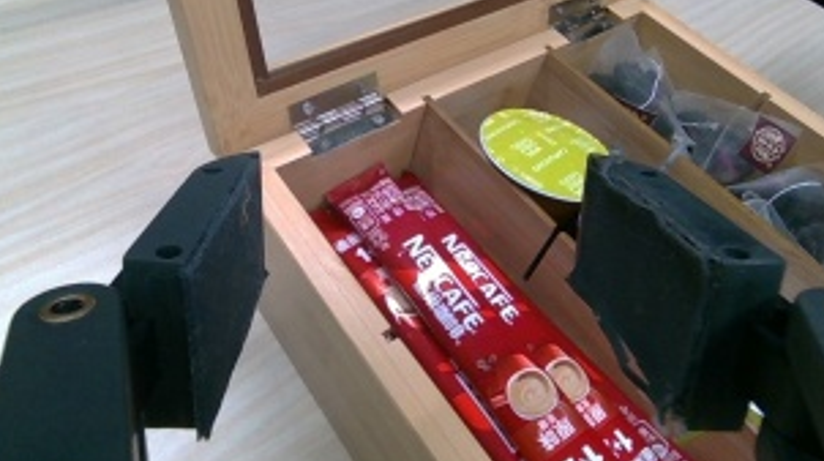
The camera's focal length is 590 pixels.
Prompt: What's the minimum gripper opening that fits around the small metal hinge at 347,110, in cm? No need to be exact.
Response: Best guess: 2 centimeters.

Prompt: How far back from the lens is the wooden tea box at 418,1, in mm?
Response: It's roughly 234 millimeters from the lens.

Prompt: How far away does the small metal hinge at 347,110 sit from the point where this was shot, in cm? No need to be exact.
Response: Close to 22 centimeters.

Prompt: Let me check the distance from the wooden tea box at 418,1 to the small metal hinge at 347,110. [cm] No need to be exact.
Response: My estimate is 5 centimeters.

